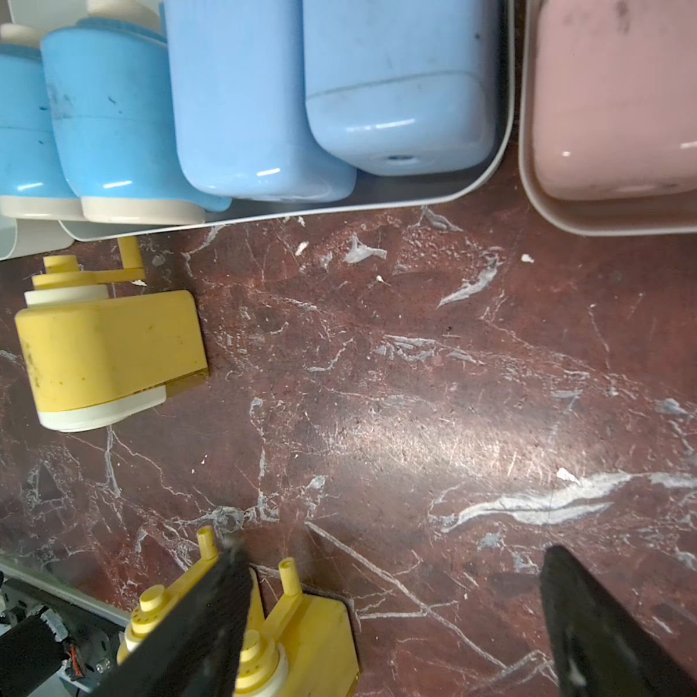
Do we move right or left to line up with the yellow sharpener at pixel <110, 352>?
Left

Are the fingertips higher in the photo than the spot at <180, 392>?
No

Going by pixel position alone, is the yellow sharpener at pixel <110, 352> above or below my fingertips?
Above

